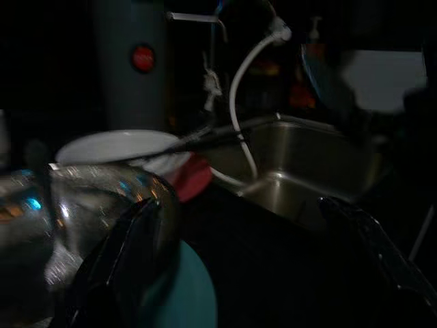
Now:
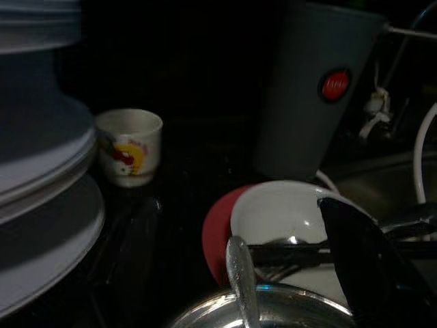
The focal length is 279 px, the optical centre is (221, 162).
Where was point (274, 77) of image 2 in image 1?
[97, 61]
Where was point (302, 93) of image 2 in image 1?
[120, 69]
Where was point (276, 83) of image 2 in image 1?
[100, 65]
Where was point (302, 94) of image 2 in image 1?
[121, 70]
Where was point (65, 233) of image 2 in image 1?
out of view
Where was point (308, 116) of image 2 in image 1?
[133, 87]
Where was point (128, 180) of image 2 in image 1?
out of view
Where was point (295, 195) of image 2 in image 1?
[127, 142]
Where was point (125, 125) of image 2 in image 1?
out of view
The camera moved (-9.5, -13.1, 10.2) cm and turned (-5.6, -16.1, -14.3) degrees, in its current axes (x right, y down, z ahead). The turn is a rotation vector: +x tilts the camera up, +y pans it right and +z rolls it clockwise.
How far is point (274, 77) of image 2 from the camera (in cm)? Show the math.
Match in image 1: (97, 61)
Lens distortion: small
Without the rotation = (97, 61) rotated by (5.6, 16.1, 14.3) degrees = (209, 19)
Disparity in x = 209 - 274 = -65 px
Pixels from centre = 209 - 221 = -12 px
Depth = (focal length · move right - pixels from centre · move ahead) / disparity = (279 · (-9.5) - (-12) · 10.2) / (-65) = (-2650.5 - (-122.4)) / (-65) = -2528.1 / (-65) = 38.9 cm
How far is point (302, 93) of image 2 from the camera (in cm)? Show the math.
Match in image 1: (120, 69)
Lens distortion: small
Without the rotation = (120, 69) rotated by (5.6, 16.1, 14.3) degrees = (228, 30)
Disparity in x = 228 - 302 = -74 px
Pixels from centre = 228 - 221 = 7 px
Depth = (focal length · move right - pixels from centre · move ahead) / disparity = (279 · (-9.5) - 7 · 10.2) / (-74) = (-2650.5 - 71.4) / (-74) = -2721.9 / (-74) = 36.8 cm
